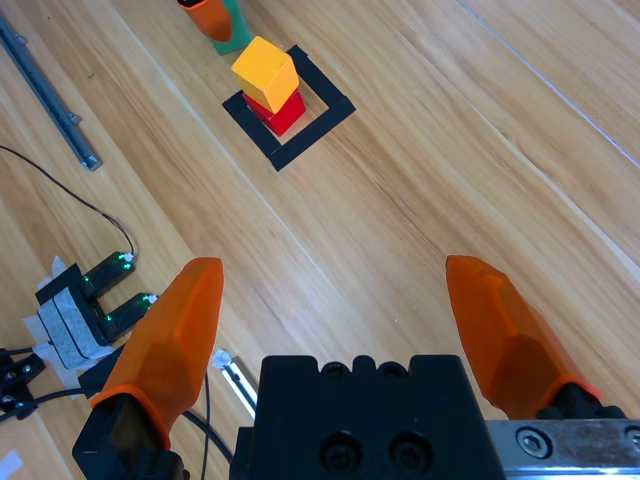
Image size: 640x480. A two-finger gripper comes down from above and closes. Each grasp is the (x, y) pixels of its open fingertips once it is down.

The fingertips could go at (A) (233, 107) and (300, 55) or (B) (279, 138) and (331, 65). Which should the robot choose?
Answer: A

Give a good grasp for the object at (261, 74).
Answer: [[240, 103], [300, 64]]

